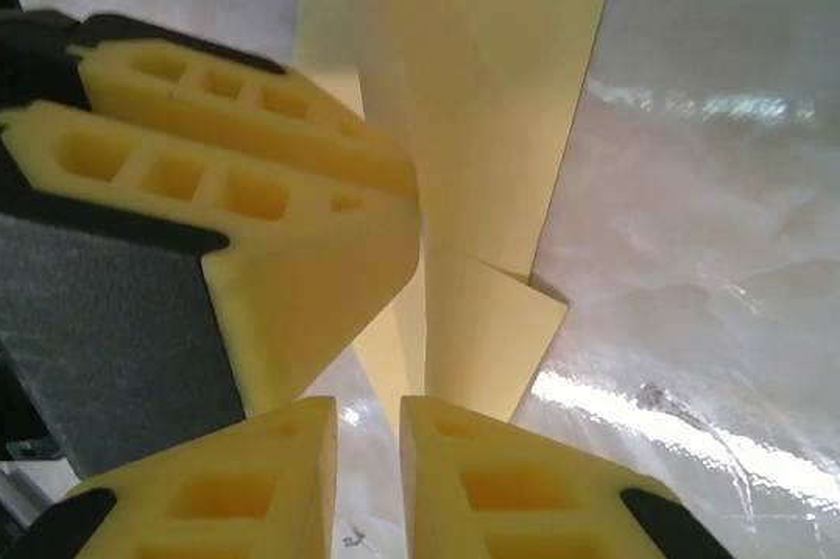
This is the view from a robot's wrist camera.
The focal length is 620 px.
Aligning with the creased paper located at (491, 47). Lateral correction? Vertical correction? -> right by 3.2 centimeters, up by 3.8 centimeters
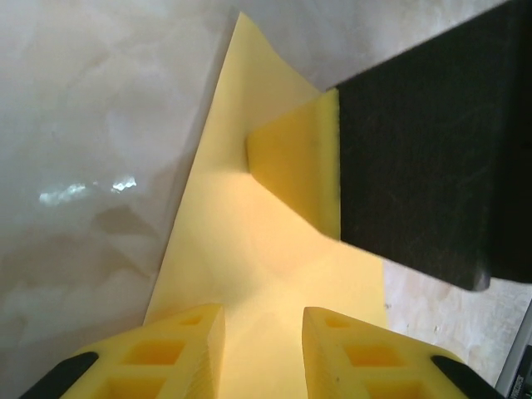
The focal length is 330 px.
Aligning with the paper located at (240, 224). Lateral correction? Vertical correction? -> left by 0.7 centimeters, up by 2.0 centimeters
